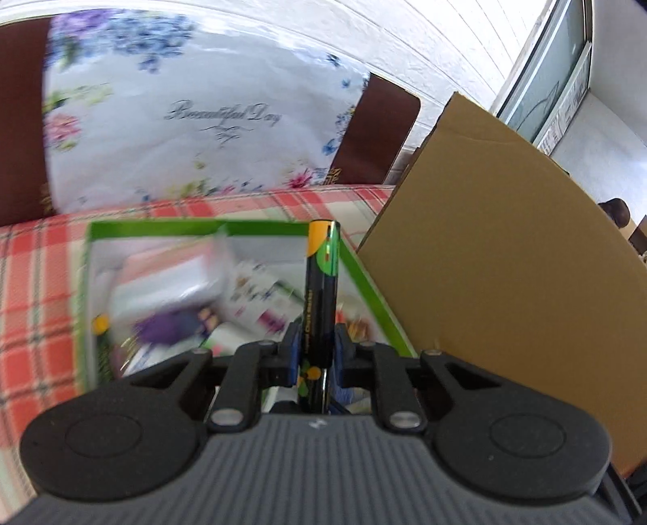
camera-nearest of the marker at pixel <322, 291> and the dark brown headboard at pixel <376, 133>: The marker.
point <306, 3> to point <257, 376> depth separation: 0.223 m.
camera depth of point <181, 35>: 0.237 m.
depth of point <128, 97>: 0.252 m.
proximity winner point <519, 327> vs point <290, 32>: Point <519, 327>.
